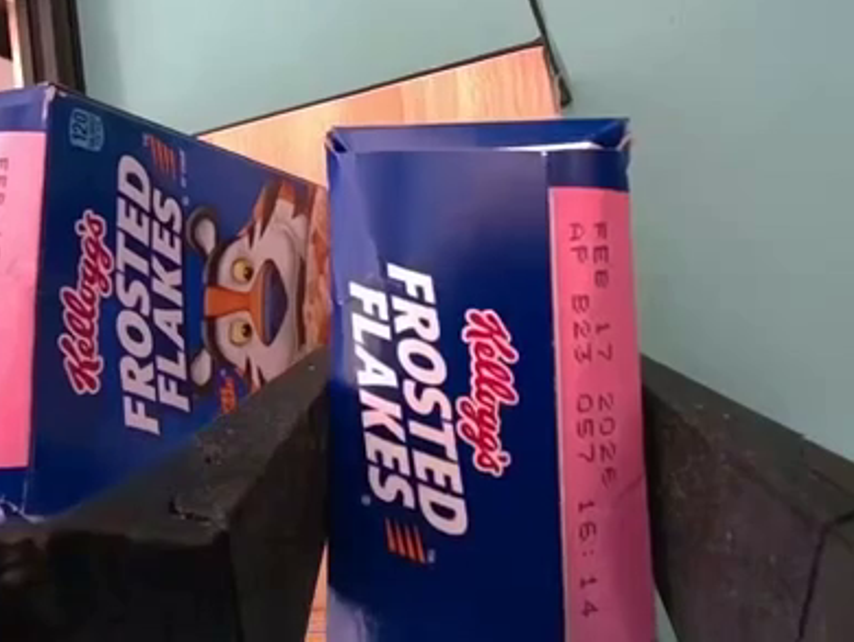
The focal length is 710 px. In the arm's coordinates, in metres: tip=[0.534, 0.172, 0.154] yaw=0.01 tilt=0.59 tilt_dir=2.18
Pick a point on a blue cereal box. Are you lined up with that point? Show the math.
Blue cereal box: pixel (489, 507)
Where the gripper would land: (476, 378)
Offset right in the image ≈ 0.008 m
Offset up in the image ≈ -0.014 m
Image right, in the arm's axes = (cos(yaw), sin(yaw)) = (cos(0.01), sin(0.01)) = (1.000, 0.010)
Image up, in the arm's axes = (-sin(yaw), cos(yaw)) = (-0.010, 1.000)
Move = offset right × image right + offset up × image up = 0.008 × (1.000, 0.010) + (-0.014) × (-0.010, 1.000) = (0.008, -0.014) m
Target = tip + move = (0.534, 0.172) + (0.008, -0.014) = (0.542, 0.158) m
Distance to move = √(0.008² + (-0.014)²) = 0.016 m
Lined up (within 0.02 m)? 0.016 < 0.02, so yes
